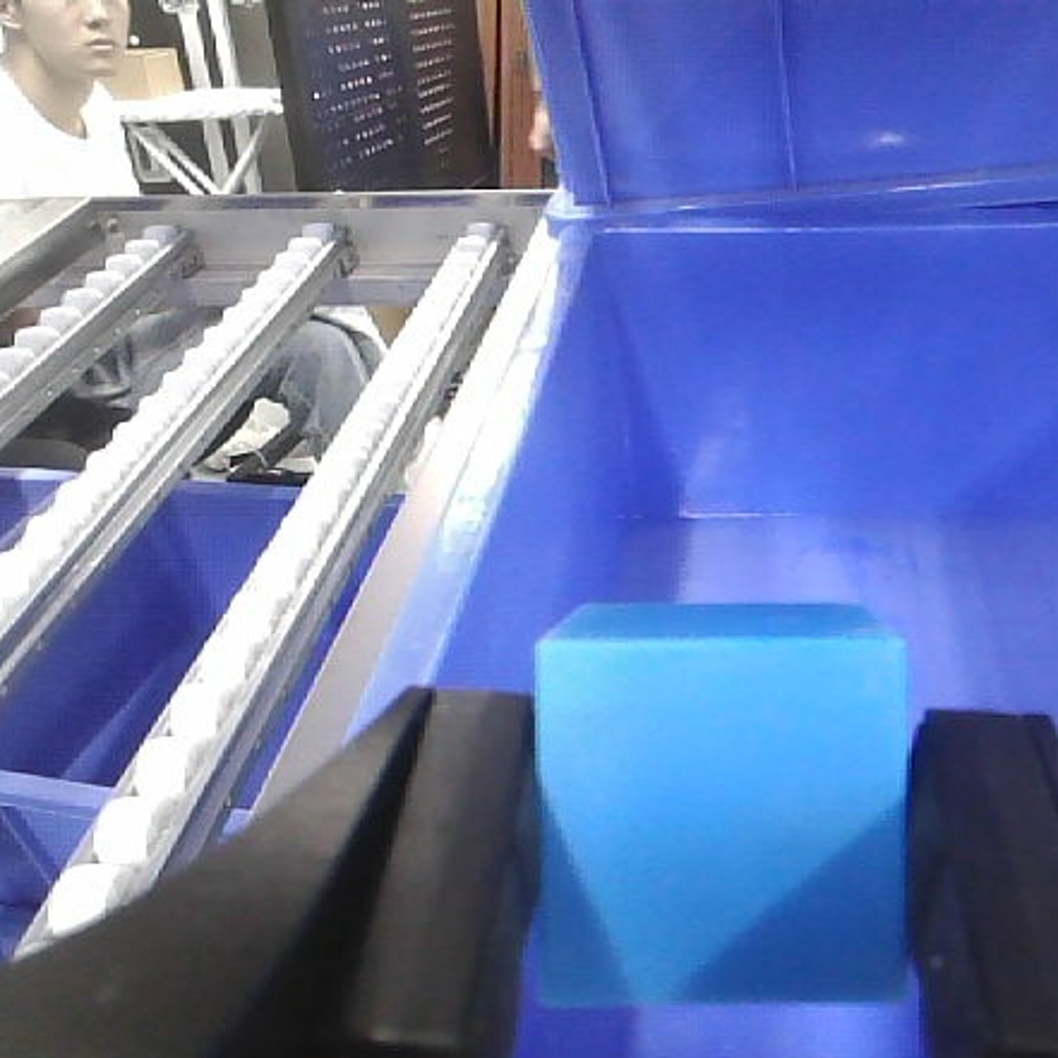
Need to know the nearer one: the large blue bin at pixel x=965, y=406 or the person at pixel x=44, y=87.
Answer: The large blue bin is closest.
